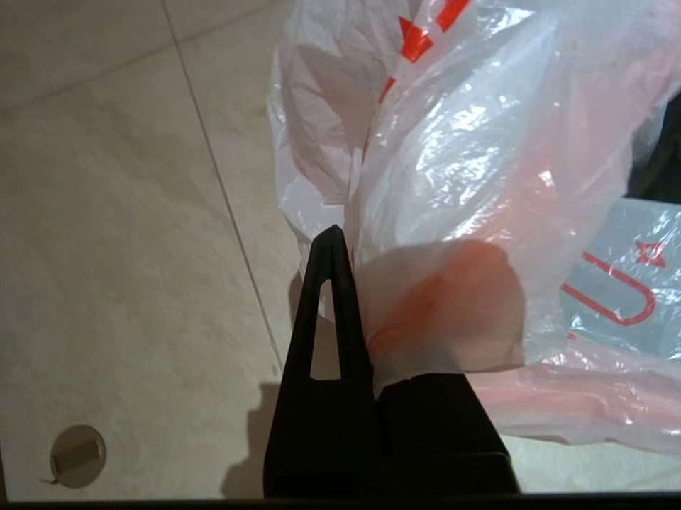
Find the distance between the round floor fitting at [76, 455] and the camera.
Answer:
0.43 metres.
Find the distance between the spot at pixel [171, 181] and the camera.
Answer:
0.51 metres.
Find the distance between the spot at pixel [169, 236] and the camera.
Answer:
0.49 metres.
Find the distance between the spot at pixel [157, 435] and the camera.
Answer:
0.44 metres.
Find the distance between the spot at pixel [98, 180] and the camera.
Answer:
0.52 metres.
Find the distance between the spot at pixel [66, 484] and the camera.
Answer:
0.43 metres.
